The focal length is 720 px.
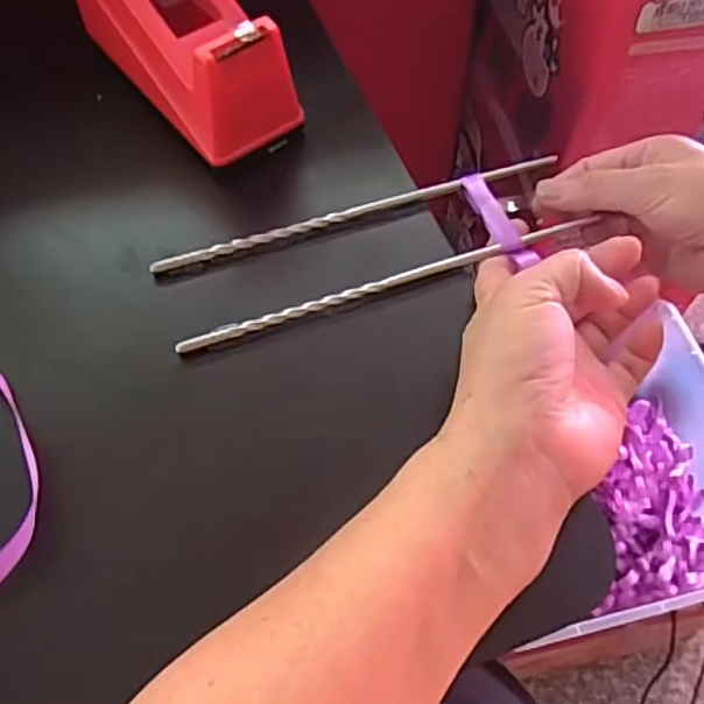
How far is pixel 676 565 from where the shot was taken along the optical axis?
70.9 centimetres

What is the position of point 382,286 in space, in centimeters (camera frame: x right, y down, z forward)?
(1.5, -3.2, 35.1)

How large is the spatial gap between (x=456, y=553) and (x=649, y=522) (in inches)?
22.14

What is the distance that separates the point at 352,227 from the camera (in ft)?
1.224

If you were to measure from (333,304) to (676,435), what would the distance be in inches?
22.82

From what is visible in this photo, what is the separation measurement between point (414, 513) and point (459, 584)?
2.7cm

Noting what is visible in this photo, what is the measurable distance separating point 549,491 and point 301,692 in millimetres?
108

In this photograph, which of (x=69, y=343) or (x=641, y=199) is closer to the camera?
(x=641, y=199)

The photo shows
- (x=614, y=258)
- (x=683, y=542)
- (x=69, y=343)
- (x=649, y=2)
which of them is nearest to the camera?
(x=614, y=258)

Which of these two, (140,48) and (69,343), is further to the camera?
(69,343)

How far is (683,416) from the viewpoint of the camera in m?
0.801

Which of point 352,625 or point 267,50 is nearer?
point 352,625

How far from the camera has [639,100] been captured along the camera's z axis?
0.501 meters

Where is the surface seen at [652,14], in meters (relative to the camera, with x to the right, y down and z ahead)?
(0.186, -0.209, 0.446)

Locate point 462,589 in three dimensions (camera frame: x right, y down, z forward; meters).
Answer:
(0.037, 0.079, 0.240)

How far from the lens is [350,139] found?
0.417m

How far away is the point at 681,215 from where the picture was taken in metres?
0.347

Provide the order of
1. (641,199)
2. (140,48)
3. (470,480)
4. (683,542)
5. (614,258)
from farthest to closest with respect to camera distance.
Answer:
1. (683,542)
2. (140,48)
3. (641,199)
4. (614,258)
5. (470,480)

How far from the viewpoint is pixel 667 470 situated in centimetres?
74.2

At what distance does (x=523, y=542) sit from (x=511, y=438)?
0.037 m

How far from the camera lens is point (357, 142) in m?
0.415

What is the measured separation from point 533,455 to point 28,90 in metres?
0.441

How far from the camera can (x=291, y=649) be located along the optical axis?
22.1cm
